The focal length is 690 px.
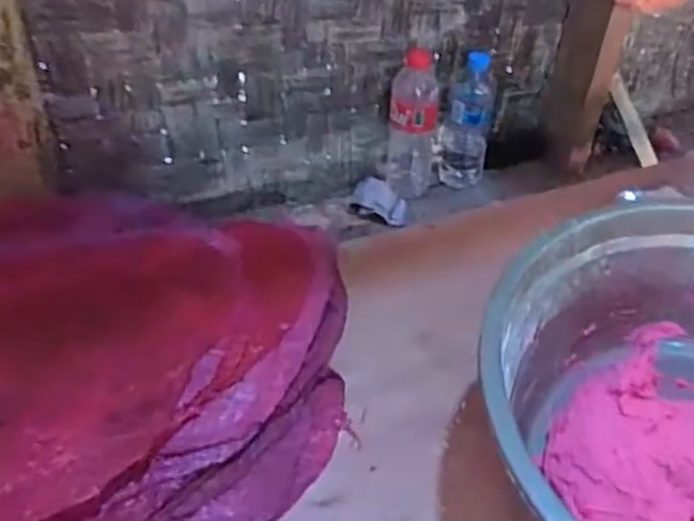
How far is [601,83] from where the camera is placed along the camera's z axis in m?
0.983

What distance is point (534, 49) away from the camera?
1032 mm

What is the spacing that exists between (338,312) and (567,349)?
0.799ft

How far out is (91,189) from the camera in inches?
35.85

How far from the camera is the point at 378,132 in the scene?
103.9 centimetres

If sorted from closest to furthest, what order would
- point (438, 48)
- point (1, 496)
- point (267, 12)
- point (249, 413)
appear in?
point (1, 496)
point (249, 413)
point (267, 12)
point (438, 48)

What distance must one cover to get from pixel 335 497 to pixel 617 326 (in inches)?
12.97

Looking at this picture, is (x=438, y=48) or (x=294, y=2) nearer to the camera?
(x=294, y=2)

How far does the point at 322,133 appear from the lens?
1.013 metres

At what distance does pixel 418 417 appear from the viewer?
0.690 m

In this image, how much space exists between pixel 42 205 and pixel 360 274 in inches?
14.93

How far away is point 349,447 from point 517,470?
0.235m

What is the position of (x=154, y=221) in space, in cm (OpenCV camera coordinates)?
(-24.3, -5.7, 97.5)

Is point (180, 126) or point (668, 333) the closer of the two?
point (668, 333)

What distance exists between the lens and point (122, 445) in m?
0.622

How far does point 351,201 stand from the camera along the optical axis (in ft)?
3.320

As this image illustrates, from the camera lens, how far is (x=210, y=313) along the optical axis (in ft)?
2.331

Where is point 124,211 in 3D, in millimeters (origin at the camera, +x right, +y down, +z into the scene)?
(-272, -69, 946)

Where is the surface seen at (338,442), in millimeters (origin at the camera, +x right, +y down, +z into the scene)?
(-1, 161, 663)

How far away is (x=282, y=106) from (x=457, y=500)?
567 mm

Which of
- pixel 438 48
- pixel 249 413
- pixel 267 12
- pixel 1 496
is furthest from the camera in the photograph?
pixel 438 48

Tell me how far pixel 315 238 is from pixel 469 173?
35.2cm
